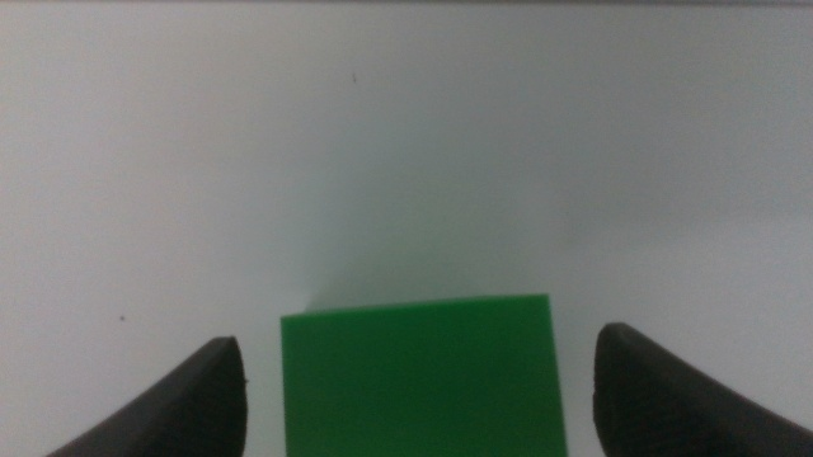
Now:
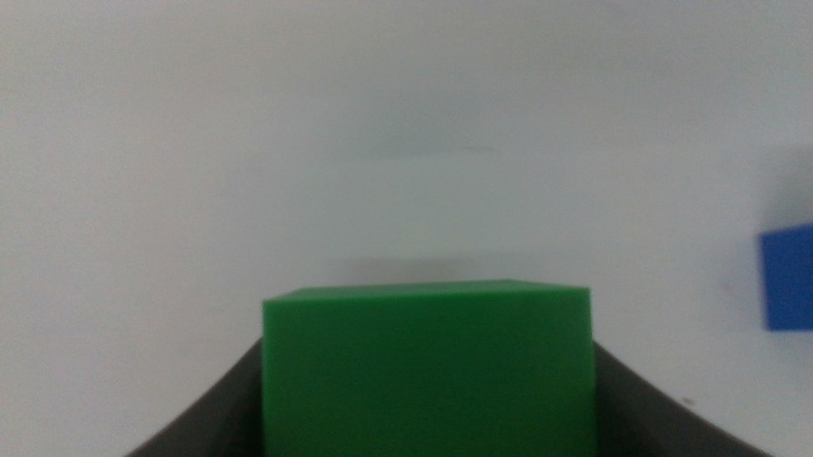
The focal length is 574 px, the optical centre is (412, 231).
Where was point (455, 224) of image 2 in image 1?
out of view
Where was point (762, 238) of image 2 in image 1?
out of view
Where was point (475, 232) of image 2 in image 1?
out of view
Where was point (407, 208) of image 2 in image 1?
out of view
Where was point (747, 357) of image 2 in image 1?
out of view
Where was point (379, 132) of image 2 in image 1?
out of view
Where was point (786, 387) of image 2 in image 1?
out of view
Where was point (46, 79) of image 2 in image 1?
out of view
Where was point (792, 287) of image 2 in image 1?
out of view
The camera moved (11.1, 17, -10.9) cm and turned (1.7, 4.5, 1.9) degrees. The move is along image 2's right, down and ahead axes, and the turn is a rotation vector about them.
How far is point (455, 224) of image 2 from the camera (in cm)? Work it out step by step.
Match in image 1: out of view, so can't triangulate
Depth by eye ≈ 26.9 cm
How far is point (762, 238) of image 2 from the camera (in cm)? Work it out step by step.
Match in image 1: out of view, so can't triangulate
Depth by eye ≈ 28.5 cm
